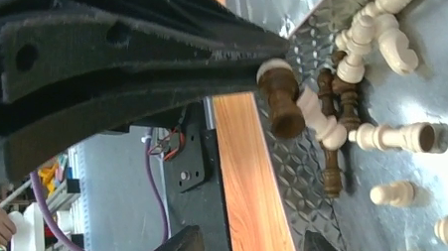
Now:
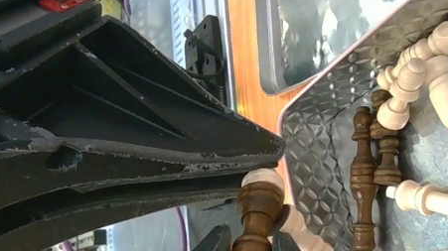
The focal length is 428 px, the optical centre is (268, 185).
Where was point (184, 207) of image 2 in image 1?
[163, 191]
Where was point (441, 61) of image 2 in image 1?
[387, 17]
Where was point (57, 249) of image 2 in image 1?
out of view
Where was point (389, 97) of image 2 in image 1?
[346, 55]
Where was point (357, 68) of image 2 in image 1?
[317, 32]
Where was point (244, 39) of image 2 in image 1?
hidden
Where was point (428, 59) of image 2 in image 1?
[376, 16]
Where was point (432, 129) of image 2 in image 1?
[384, 79]
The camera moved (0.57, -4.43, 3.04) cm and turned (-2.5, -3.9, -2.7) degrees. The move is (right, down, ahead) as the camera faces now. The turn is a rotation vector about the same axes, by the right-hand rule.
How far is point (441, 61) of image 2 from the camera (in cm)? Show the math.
Same point in image 1: (387, 17)
Lens distortion: small
Without the rotation = (387, 17) rotated by (2.5, 3.9, 2.7) degrees = (430, -2)
Parallax in y = -2 - 61 = -63 px
Pixels from centre = -2 - 185 = -187 px
Depth = (focal length × move down - pixels from centre × move ahead) / parallax = (428 × (-4.43) - (-187) × 3.04) / (-63) = (-1896.04 - (-568.48)) / (-63) = -1327.56 / (-63) = 21.1 cm
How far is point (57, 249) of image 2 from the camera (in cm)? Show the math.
Same point in image 1: out of view, so can't triangulate
Depth ≈ 102.1 cm
